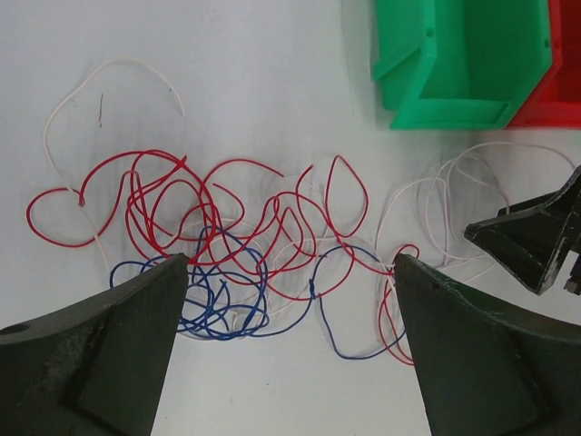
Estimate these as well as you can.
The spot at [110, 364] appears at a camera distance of 84mm.
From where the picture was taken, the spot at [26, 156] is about 241mm away.
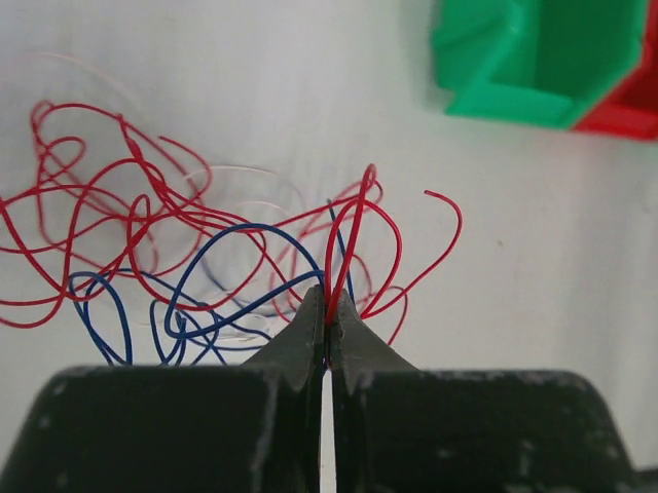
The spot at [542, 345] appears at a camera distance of 385mm.
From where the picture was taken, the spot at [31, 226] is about 207mm away.
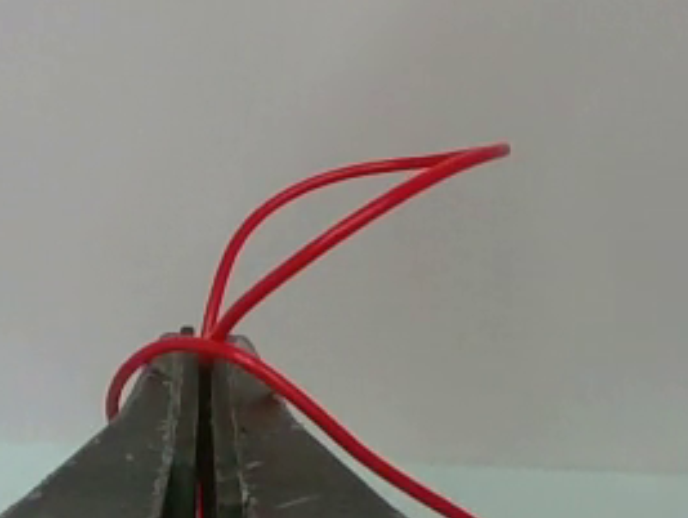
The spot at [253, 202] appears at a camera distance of 612mm.
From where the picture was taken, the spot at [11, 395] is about 787mm away.
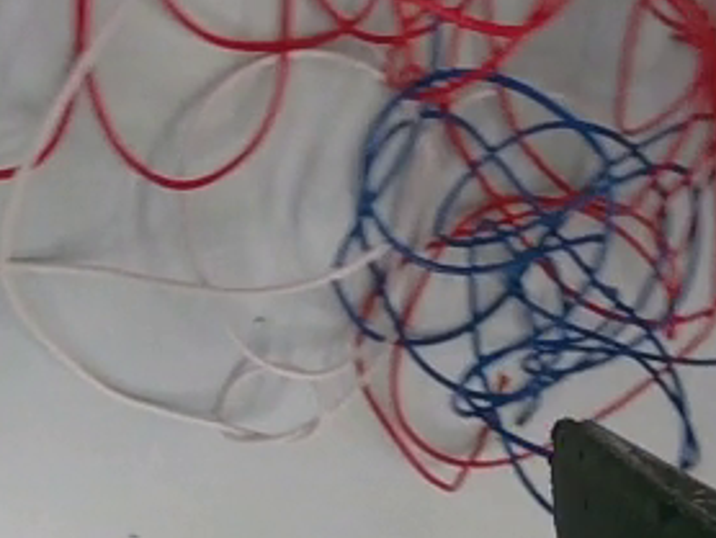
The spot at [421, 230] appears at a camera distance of 249mm.
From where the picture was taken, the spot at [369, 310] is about 245mm away.
